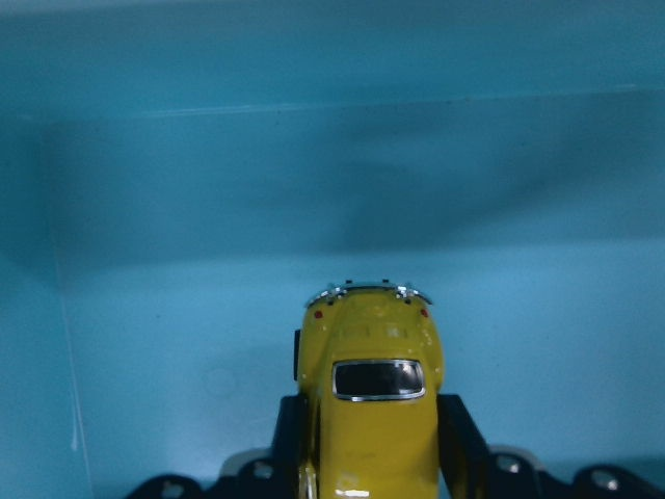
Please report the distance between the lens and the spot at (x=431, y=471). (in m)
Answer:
around 0.118 m
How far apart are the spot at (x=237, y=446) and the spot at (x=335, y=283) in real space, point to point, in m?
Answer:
around 0.087 m
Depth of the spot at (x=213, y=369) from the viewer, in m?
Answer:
around 0.210 m
